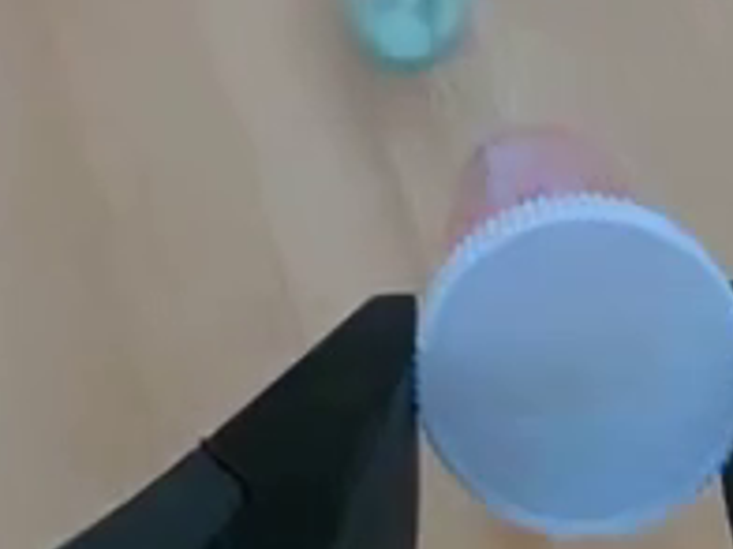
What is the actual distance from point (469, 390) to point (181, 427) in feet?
0.425

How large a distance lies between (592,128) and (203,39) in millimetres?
75

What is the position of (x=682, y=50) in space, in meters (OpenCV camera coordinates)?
(0.060, -0.043, 0.224)

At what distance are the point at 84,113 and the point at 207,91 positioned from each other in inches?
0.91

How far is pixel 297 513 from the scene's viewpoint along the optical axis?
0.226 ft

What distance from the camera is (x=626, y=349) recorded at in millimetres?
93

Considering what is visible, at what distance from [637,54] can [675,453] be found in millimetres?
145

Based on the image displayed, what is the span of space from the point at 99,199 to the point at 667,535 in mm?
117

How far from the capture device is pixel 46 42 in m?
0.230

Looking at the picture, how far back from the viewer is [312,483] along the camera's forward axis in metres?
0.072

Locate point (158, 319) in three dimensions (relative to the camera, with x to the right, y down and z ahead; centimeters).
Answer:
(-3.6, 0.7, 22.0)

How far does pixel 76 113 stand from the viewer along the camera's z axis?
0.228 metres

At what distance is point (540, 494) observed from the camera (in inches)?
3.77

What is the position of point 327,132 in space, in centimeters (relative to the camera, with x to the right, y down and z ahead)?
(-0.7, -2.7, 22.4)

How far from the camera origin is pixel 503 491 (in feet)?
0.315

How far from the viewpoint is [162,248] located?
0.222m

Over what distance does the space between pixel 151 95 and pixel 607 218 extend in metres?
0.151

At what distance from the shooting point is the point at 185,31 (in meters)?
0.229
